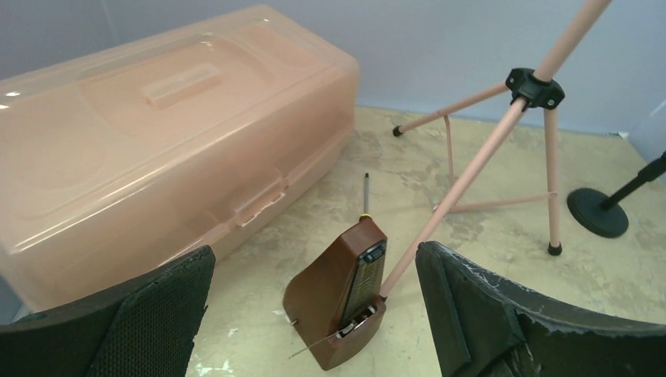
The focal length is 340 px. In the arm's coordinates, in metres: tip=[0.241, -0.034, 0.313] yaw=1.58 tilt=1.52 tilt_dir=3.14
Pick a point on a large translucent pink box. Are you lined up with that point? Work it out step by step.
Large translucent pink box: at (172, 133)
Going straight down, the gripper lands: below the image
Offset right in the image ≈ -0.127 m
Offset up in the image ≈ 0.157 m
Image right, in the arm's axes = (cos(yaw), sin(yaw)) = (cos(1.58), sin(1.58)) = (-0.009, 1.000)
Image up, in the arm's axes = (-sin(yaw), cos(yaw)) = (-1.000, -0.009)
Move = offset right * image right + offset up * image up = -0.127 * (-0.009, 1.000) + 0.157 * (-1.000, -0.009) = (-0.156, -0.128) m
Target = tip + move = (0.241, -0.034) + (-0.156, -0.128) = (0.085, -0.162) m
Length of the move = sqrt((-0.156)^2 + (-0.128)^2) = 0.202 m
Lined up (within 0.02 m)? 0.202 >= 0.02, so no
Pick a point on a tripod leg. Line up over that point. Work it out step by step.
Tripod leg: at (514, 114)
Going straight down, the gripper lands: below the image
Offset right in the image ≈ 0.212 m
Offset up in the image ≈ 0.218 m
Image right, in the arm's axes = (cos(yaw), sin(yaw)) = (cos(1.58), sin(1.58)) = (-0.009, 1.000)
Image up, in the arm's axes = (-sin(yaw), cos(yaw)) = (-1.000, -0.009)
Move = offset right * image right + offset up * image up = 0.212 * (-0.009, 1.000) + 0.218 * (-1.000, -0.009) = (-0.220, 0.210) m
Target = tip + move = (0.241, -0.034) + (-0.220, 0.210) = (0.021, 0.176) m
Length of the move = sqrt((-0.220)^2 + 0.210^2) = 0.304 m
Lined up already (within 0.02 m)? 0.304 >= 0.02, so no
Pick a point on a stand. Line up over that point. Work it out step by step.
Stand: at (537, 92)
Going straight down, the gripper lands: below the image
Offset right in the image ≈ 0.225 m
Offset up in the image ≈ 0.225 m
Image right, in the arm's axes = (cos(yaw), sin(yaw)) = (cos(1.58), sin(1.58)) = (-0.009, 1.000)
Image up, in the arm's axes = (-sin(yaw), cos(yaw)) = (-1.000, -0.009)
Move = offset right * image right + offset up * image up = 0.225 * (-0.009, 1.000) + 0.225 * (-1.000, -0.009) = (-0.227, 0.223) m
Target = tip + move = (0.241, -0.034) + (-0.227, 0.223) = (0.014, 0.189) m
Length of the move = sqrt((-0.227)^2 + 0.223^2) = 0.318 m
Lined up already (within 0.02 m)? 0.318 >= 0.02, so no
